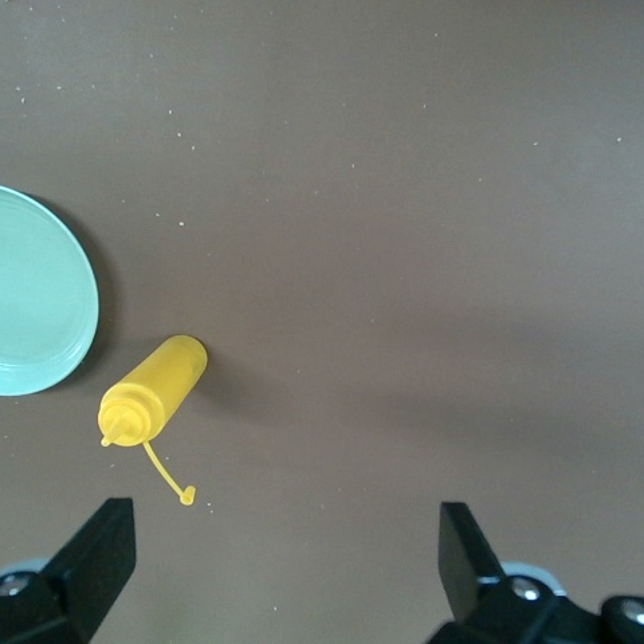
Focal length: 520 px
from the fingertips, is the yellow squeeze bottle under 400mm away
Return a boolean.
true
